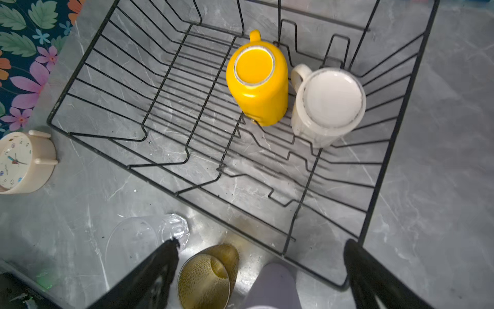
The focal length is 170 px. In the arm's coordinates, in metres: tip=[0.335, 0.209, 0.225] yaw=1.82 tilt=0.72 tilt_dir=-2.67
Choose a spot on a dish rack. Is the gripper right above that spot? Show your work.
Dish rack: pixel (294, 195)
Going straight down, the gripper lands at: (279, 209)
Offset right in the image ≈ 0.026 m
Offset up in the image ≈ 0.022 m
Image right, in the arm's axes = (cos(yaw), sin(yaw)) = (cos(1.82), sin(1.82)) = (-0.247, 0.969)
Image up, in the arm's axes = (-sin(yaw), cos(yaw)) = (-0.969, -0.247)
Move = offset right · image right + offset up · image up = 0.026 · (-0.247, 0.969) + 0.022 · (-0.969, -0.247) = (-0.028, 0.020) m
Goal = tip + move = (0.335, 0.209) + (-0.028, 0.020) = (0.307, 0.229) m
Distance to move = √((-0.028)² + 0.020²) = 0.034 m
Lined up (within 0.02 m)? 0.034 ≥ 0.02, so no
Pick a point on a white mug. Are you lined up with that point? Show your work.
White mug: pixel (330, 101)
Going straight down, the gripper lands at: (279, 209)
Offset right in the image ≈ 0.070 m
Offset up in the image ≈ 0.126 m
Image right, in the arm's axes = (cos(yaw), sin(yaw)) = (cos(1.82), sin(1.82)) = (-0.247, 0.969)
Image up, in the arm's axes = (-sin(yaw), cos(yaw)) = (-0.969, -0.247)
Move = offset right · image right + offset up · image up = 0.070 · (-0.247, 0.969) + 0.126 · (-0.969, -0.247) = (-0.139, 0.037) m
Goal = tip + move = (0.335, 0.209) + (-0.139, 0.037) = (0.196, 0.246) m
Distance to move = √((-0.139)² + 0.037²) = 0.144 m
Lined up (within 0.02 m)? 0.144 ≥ 0.02, so no
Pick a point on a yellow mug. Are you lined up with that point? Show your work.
Yellow mug: pixel (256, 69)
Going straight down, the gripper lands at: (279, 209)
Offset right in the image ≈ -0.015 m
Offset up in the image ≈ 0.163 m
Image right, in the arm's axes = (cos(yaw), sin(yaw)) = (cos(1.82), sin(1.82)) = (-0.247, 0.969)
Image up, in the arm's axes = (-sin(yaw), cos(yaw)) = (-0.969, -0.247)
Move = offset right · image right + offset up · image up = -0.015 · (-0.247, 0.969) + 0.163 · (-0.969, -0.247) = (-0.154, -0.055) m
Goal = tip + move = (0.335, 0.209) + (-0.154, -0.055) = (0.181, 0.154) m
Distance to move = √((-0.154)² + (-0.055)²) = 0.164 m
Lined up (within 0.02 m)? 0.164 ≥ 0.02, so no
